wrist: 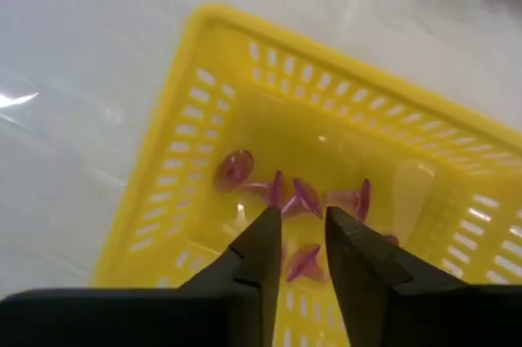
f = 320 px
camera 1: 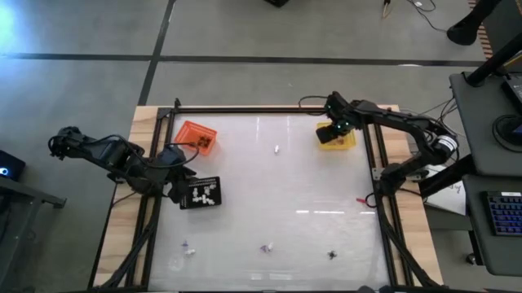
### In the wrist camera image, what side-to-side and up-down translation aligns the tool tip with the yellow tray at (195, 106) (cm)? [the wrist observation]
left 4.2 and up 3.8

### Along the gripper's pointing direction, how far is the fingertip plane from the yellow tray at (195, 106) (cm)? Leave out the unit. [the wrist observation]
2.4

